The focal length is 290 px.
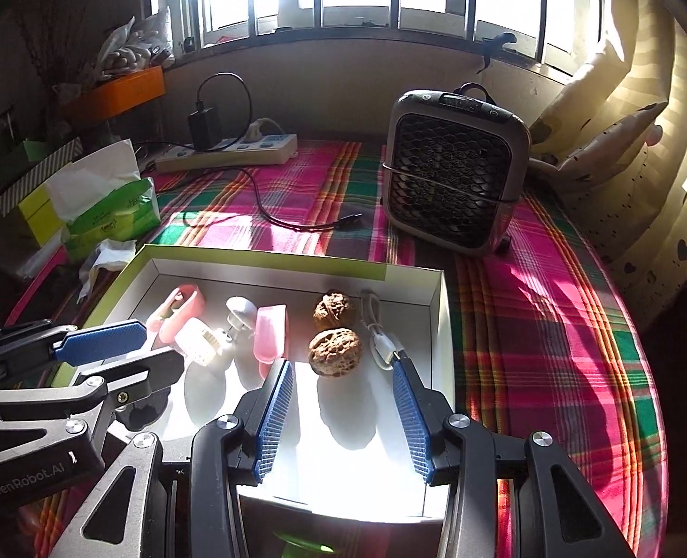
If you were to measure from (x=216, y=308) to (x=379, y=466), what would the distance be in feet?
0.506

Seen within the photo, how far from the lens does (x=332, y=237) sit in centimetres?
26.0

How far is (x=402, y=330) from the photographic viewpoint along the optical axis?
18.7 centimetres

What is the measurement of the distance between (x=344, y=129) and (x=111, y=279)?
1.515 feet

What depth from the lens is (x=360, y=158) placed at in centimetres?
40.7

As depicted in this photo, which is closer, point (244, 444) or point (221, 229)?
point (244, 444)

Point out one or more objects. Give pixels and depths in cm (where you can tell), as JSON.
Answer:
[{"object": "white USB cable", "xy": [380, 336]}, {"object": "grey fan heater", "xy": [455, 171], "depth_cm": 19.9}, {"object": "pink scoop", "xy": [270, 333], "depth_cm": 15.8}]

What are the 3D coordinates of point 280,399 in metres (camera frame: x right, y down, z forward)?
(-0.022, 0.043, 0.095)

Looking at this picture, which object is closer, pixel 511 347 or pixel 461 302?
pixel 511 347

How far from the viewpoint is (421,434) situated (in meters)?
0.074

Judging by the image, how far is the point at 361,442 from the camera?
0.446ft

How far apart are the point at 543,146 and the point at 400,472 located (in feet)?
1.628

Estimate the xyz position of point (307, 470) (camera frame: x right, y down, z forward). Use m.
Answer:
(-0.018, 0.098, 0.124)

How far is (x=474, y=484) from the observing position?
0.165ft

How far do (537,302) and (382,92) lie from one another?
0.438m

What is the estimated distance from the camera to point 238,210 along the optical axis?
29.9 cm

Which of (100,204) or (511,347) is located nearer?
(511,347)

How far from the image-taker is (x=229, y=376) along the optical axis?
6.38 inches
